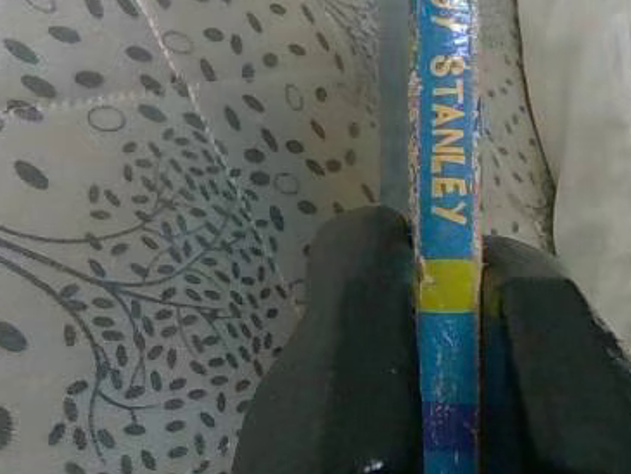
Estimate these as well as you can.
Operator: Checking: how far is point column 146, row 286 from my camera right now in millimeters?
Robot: 177 mm.
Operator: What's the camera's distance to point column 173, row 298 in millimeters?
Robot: 180 mm.
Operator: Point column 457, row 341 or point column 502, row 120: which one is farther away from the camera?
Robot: Point column 502, row 120.
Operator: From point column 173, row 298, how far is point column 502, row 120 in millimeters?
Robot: 231 mm.
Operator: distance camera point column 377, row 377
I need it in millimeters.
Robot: 63 mm.
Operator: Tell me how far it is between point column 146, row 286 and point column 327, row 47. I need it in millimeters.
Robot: 130 mm.
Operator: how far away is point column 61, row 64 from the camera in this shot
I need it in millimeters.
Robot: 186 mm.
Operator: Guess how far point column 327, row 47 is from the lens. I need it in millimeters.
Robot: 266 mm.
